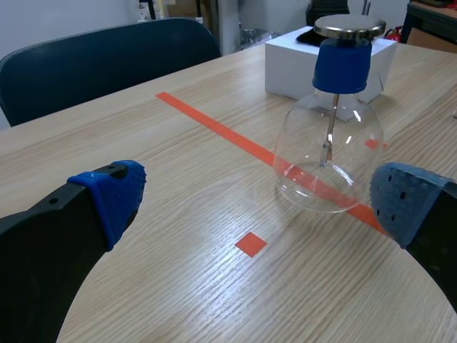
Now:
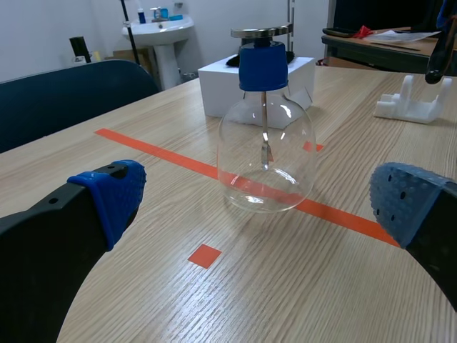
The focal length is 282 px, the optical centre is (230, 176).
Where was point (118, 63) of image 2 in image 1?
[182, 22]
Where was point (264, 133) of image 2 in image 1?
[329, 135]
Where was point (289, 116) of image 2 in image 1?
[359, 120]
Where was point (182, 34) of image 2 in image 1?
out of view
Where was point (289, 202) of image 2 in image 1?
[341, 205]
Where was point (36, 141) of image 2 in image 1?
[103, 98]
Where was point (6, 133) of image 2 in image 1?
[78, 87]
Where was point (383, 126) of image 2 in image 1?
out of view
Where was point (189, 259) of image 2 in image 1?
[236, 245]
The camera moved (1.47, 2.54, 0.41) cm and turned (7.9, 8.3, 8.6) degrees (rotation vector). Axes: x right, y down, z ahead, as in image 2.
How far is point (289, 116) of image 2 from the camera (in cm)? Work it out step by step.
Match in image 1: (359, 120)
Lens distortion: small
Without the rotation = (359, 120) rotated by (-7.9, -8.3, -8.6) degrees = (304, 147)
Disparity in y = 147 - 116 = 31 px
Pixels from centre = 147 - 176 = -29 px
Depth = (focal length * move down - pixels from centre * move ahead) / disparity = (282 * 2.54 - (-29) * 0.41) / 31 = (716.28 - (-11.89)) / 31 = 728.17 / 31 = 23.5 cm
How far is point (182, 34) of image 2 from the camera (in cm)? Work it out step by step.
Match in image 1: out of view, so can't triangulate
Depth ~ 214.0 cm
